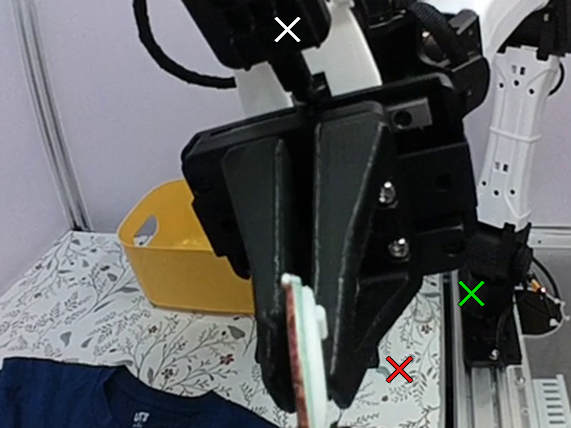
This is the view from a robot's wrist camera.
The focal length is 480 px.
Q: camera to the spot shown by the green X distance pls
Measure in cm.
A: 55.6 centimetres.
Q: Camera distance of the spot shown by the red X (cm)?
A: 52.9 centimetres.
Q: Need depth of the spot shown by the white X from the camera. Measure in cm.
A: 12.3 centimetres.
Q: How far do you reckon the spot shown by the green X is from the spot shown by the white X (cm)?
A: 51.1 centimetres.
